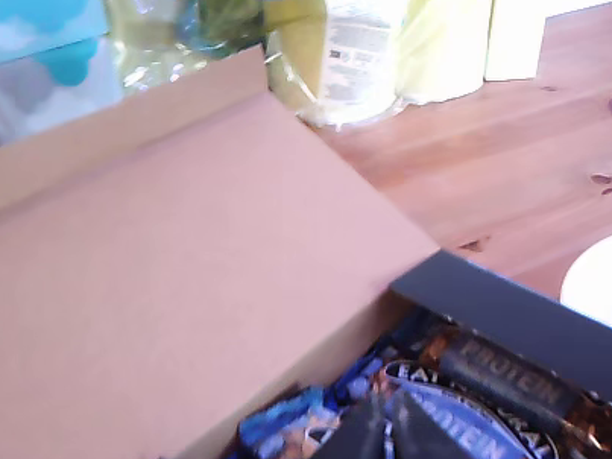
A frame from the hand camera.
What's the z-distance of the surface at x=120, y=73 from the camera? About 58.3 centimetres.
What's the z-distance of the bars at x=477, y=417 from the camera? About 30.4 centimetres.
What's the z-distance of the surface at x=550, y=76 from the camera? About 71.7 centimetres.
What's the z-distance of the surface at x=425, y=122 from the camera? About 65.7 centimetres.
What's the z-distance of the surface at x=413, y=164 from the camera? About 59.5 centimetres.
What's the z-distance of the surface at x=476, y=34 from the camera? About 66.6 centimetres.
